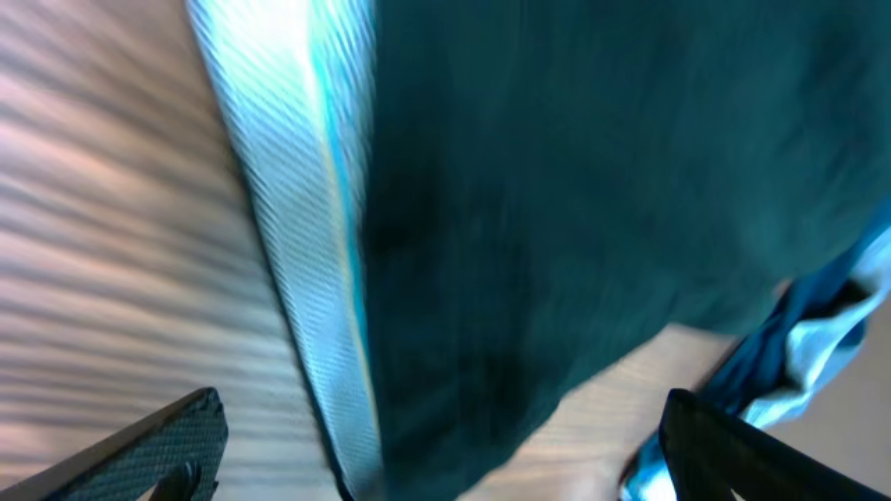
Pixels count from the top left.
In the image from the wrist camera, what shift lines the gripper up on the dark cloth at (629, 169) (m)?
0.079 meters to the right / 0.019 meters up
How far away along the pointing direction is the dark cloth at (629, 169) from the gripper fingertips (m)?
approx. 0.119 meters
